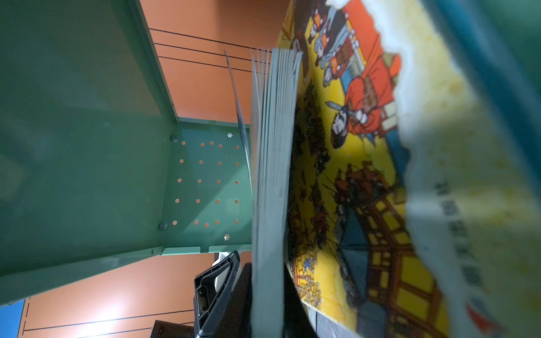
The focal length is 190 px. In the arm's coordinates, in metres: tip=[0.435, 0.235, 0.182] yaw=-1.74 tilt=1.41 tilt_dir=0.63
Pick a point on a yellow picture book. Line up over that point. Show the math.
Yellow picture book: at (365, 175)
Where the gripper would land: (324, 270)
Gap right in the picture ~ 0.039 m
Gap up in the picture ~ 0.040 m
Picture right, in the arm's axes = (cos(yaw), sin(yaw)) = (cos(-1.74), sin(-1.74)) = (-0.168, -0.986)
Picture up, in the arm's axes = (-sin(yaw), cos(yaw)) = (0.986, -0.168)
Move = gap right * picture right + gap up * picture up = 0.039 * (-0.168, -0.986) + 0.040 * (0.986, -0.168) = (0.033, -0.045) m
New position = tip + move = (0.435, 0.235) + (0.033, -0.045) = (0.468, 0.190) m
Distance to move = sqrt(0.033**2 + (-0.045)**2) = 0.056 m
Lined up to begin with (within 0.02 m)? 0.056 >= 0.02, so no
